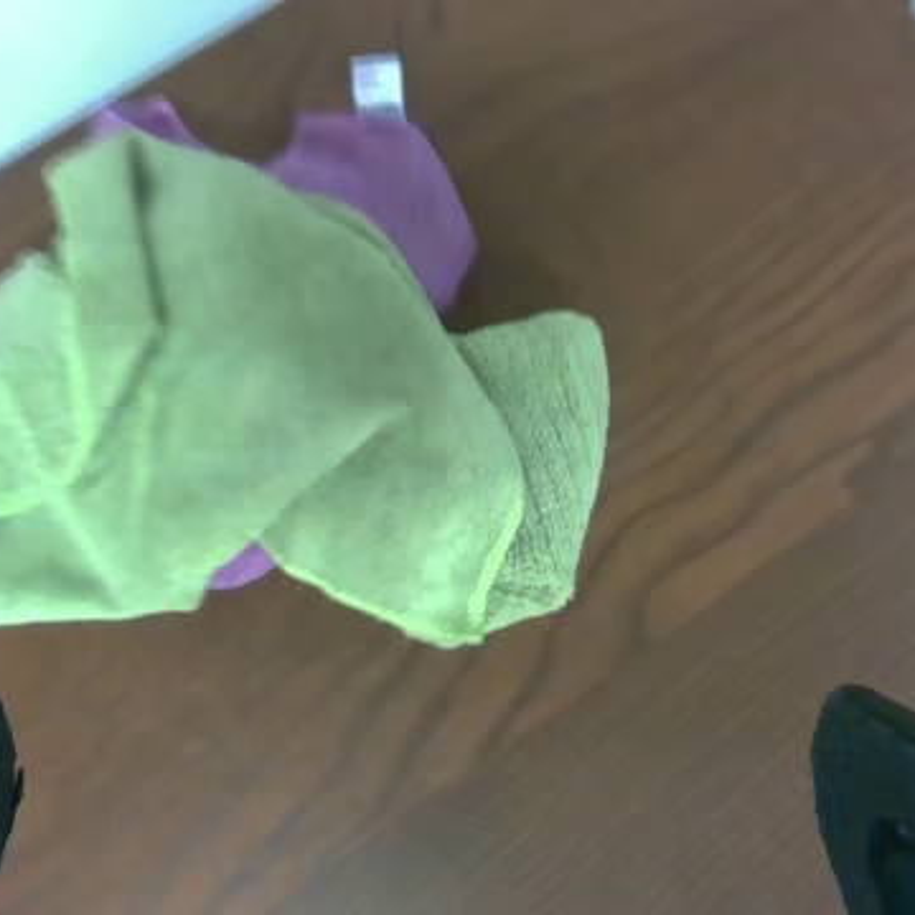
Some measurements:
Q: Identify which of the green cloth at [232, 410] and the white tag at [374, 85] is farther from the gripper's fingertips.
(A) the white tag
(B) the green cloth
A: (A)
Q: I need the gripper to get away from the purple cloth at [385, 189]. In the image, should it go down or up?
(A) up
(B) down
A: (B)
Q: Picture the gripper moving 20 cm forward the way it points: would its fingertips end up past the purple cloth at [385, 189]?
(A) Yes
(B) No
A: (B)
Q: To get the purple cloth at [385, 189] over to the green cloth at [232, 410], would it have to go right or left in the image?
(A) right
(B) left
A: (B)
